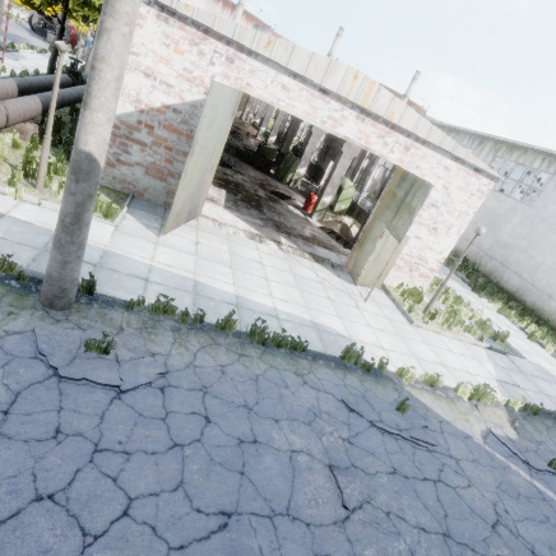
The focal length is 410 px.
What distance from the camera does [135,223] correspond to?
428 inches

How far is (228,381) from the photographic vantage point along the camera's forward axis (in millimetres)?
6707

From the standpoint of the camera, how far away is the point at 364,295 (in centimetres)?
1340

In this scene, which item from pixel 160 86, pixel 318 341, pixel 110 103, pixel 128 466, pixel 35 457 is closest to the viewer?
pixel 35 457

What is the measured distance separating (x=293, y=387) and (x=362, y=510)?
2.41 metres

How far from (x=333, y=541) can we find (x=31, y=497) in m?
3.41

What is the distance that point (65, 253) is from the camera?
613 centimetres

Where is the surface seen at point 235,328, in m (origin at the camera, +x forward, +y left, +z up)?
(7.83, 0.82, -0.98)

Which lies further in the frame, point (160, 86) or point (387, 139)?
point (387, 139)

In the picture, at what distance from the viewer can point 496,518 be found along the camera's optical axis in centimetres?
640

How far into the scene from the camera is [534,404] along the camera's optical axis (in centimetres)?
1057

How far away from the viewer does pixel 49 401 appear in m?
5.00

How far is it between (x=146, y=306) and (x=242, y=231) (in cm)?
650

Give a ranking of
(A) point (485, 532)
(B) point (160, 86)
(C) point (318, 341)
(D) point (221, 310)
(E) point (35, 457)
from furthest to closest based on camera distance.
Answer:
1. (B) point (160, 86)
2. (C) point (318, 341)
3. (D) point (221, 310)
4. (A) point (485, 532)
5. (E) point (35, 457)

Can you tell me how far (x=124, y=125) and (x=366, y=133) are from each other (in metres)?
7.15

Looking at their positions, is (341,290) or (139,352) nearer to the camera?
(139,352)

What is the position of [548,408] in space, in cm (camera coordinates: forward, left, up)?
(1100, -750, -363)

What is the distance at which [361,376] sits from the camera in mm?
8638

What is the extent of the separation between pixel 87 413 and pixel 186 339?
7.92 feet

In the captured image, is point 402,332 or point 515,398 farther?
point 402,332

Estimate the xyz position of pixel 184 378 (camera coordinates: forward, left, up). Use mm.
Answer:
(6353, 1467, -1583)

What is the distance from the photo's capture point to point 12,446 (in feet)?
14.1

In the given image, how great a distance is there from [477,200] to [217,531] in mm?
13911
